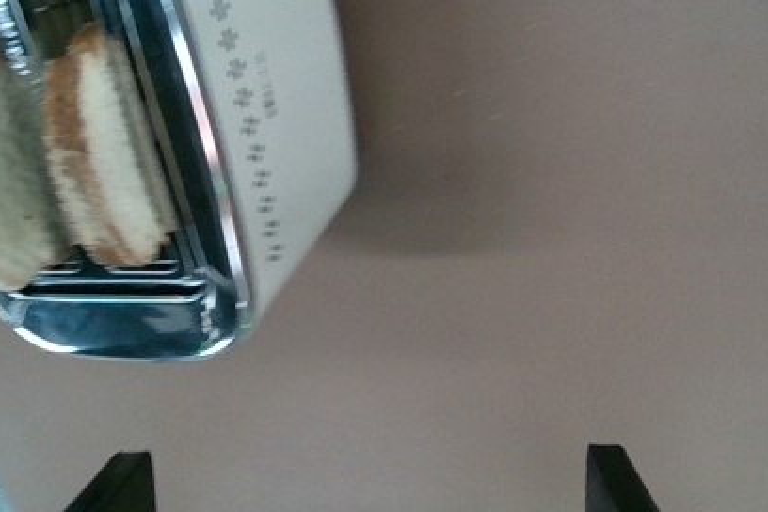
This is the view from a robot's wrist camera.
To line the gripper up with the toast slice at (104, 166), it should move 11 centimeters to the left and 6 centimeters up.
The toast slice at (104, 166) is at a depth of 28 centimeters.
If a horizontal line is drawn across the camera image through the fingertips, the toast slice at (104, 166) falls above it.
